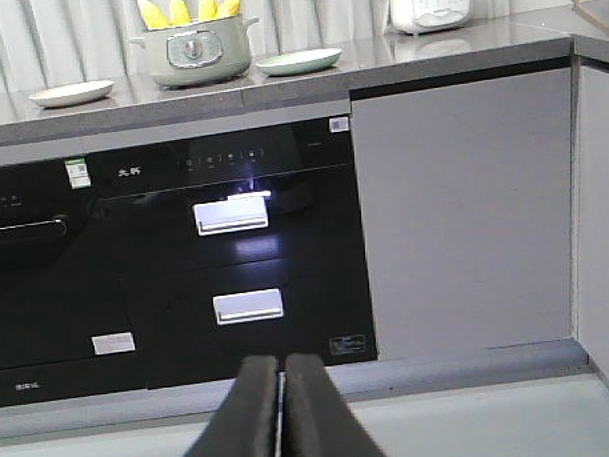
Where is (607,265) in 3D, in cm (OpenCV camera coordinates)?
(61.4, 7.7, 137.9)

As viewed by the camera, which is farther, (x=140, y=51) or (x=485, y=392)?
(x=140, y=51)

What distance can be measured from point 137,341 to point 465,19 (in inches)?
46.56

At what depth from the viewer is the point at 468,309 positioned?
1.60 m

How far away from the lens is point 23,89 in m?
2.01

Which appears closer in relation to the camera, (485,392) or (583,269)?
(583,269)

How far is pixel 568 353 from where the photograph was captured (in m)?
1.66

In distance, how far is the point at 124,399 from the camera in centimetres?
168.1

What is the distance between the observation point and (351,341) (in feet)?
5.36

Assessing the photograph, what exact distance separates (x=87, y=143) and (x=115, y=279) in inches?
12.92

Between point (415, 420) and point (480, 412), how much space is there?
15.2 cm

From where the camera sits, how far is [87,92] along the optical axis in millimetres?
1501

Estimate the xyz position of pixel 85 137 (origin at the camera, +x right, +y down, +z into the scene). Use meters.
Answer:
(-0.473, -0.196, 1.429)

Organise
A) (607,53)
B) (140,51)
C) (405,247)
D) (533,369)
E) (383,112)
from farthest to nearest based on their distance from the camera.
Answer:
(140,51) > (533,369) > (405,247) > (383,112) > (607,53)

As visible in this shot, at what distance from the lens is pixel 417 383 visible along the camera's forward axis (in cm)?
168.0

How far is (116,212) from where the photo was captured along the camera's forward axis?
58.77 inches

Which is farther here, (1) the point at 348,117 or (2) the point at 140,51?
(2) the point at 140,51

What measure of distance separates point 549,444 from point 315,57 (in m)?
0.97

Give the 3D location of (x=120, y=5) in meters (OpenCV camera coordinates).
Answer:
(-0.535, -0.648, 1.934)

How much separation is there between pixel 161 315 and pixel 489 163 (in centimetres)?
83.6

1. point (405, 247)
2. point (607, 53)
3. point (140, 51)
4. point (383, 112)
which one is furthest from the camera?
point (140, 51)

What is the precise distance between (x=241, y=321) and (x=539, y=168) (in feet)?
2.51

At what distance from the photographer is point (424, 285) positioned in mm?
1578
